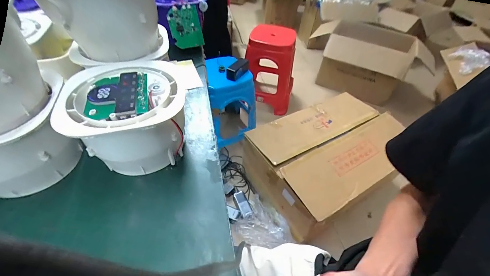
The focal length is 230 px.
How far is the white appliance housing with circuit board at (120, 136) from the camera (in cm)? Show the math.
Opposite edges: (50, 117), (184, 117)
True span ≈ 17.8 cm
Span in the image = 184 − 50 = 134 px
Distance from the camera = focal length × true span / span in the image = 230 × 17.8 / 134 = 30.6 cm
